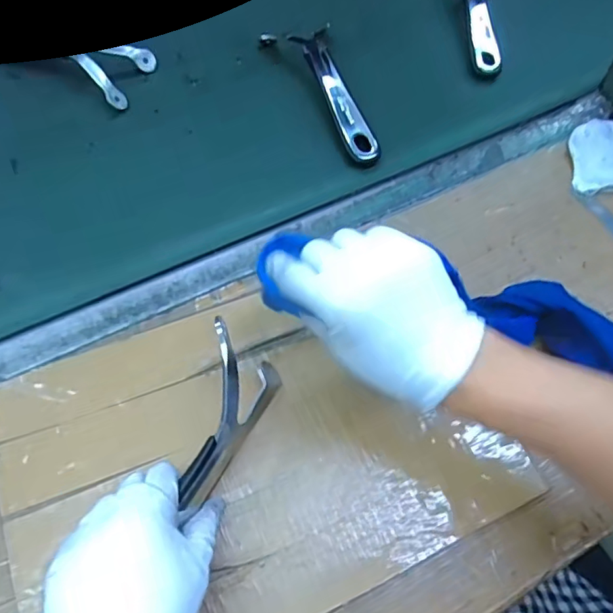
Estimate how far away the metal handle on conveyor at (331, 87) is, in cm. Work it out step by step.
Edge pixels: (266, 33), (373, 164)
Real size: about 18.6 cm
Size in pixels = sqrt((373 - 266)^2 + (164 - 33)^2) = 169 px
Focal length: about 520 px
Depth = focal length * real size / size in pixels = 520 * 18.6 / 169 = 57.2 cm
